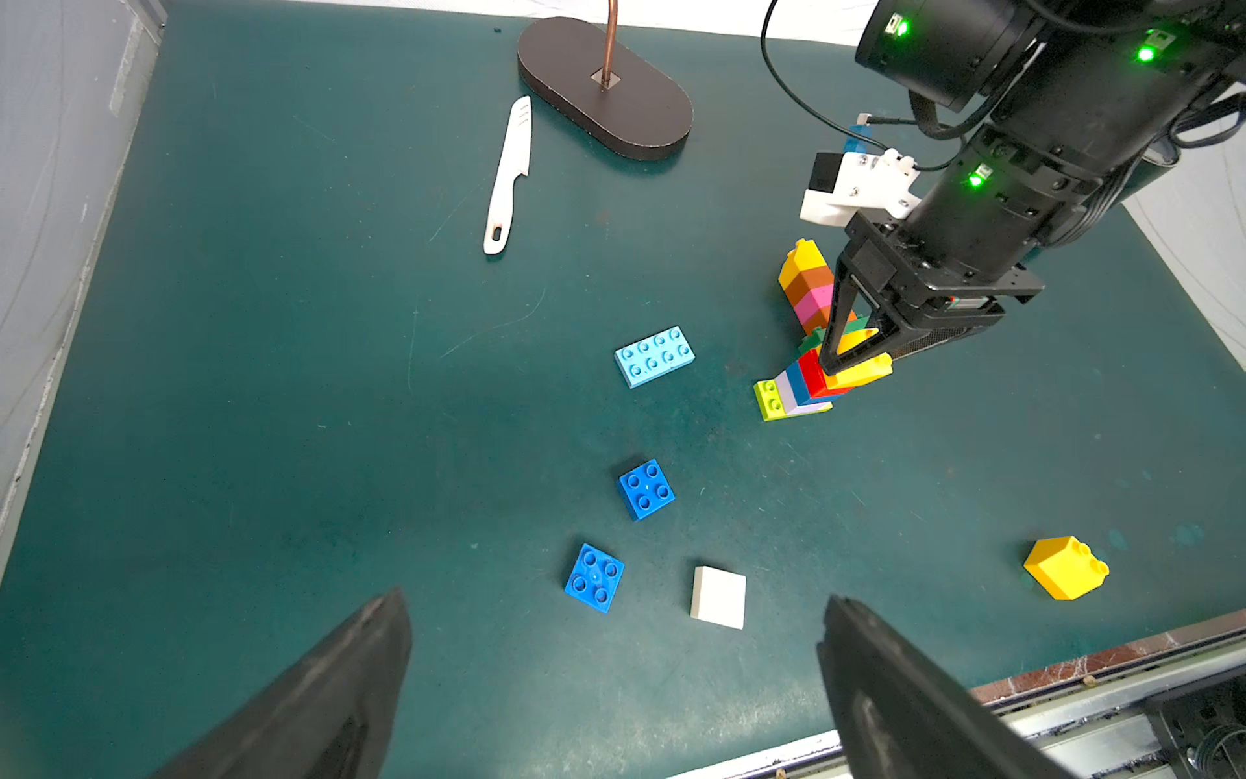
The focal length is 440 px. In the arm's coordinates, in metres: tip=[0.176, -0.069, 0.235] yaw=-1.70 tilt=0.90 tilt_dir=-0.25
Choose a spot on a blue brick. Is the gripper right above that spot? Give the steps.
Blue brick: pixel (599, 572)
Spot straight below the gripper: (565, 597)
Error right in the picture ≈ 0.022 m
Error up in the picture ≈ 0.015 m
Picture right, in the arm's axes = (cos(yaw), sin(yaw)) = (cos(-1.70), sin(-1.70)) = (-0.129, -0.992)
Picture up, in the arm's axes = (-sin(yaw), cos(yaw)) = (0.992, -0.129)
Move = error right · picture right + error up · picture up = 0.022 · (-0.129, -0.992) + 0.015 · (0.992, -0.129) = (0.012, -0.024) m
Target = tip + move = (0.176, -0.069) + (0.012, -0.024) = (0.188, -0.093) m
Distance to move = √(0.012² + (-0.024)²) = 0.027 m
Lined up (within 0.02 m)? 0.027 ≥ 0.02, so no
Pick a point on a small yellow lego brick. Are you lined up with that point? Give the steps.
Small yellow lego brick: pixel (1062, 563)
Spot straight below the gripper: (565, 597)
Error right in the picture ≈ 0.383 m
Error up in the picture ≈ 0.020 m
Picture right, in the arm's axes = (cos(yaw), sin(yaw)) = (cos(-1.70), sin(-1.70)) = (-0.129, -0.992)
Picture up, in the arm's axes = (-sin(yaw), cos(yaw)) = (0.992, -0.129)
Move = error right · picture right + error up · picture up = 0.383 · (-0.129, -0.992) + 0.020 · (0.992, -0.129) = (-0.030, -0.383) m
Target = tip + move = (0.176, -0.069) + (-0.030, -0.383) = (0.146, -0.452) m
Distance to move = √((-0.030)² + (-0.383)²) = 0.384 m
Lined up (within 0.02 m)? 0.384 ≥ 0.02, so no
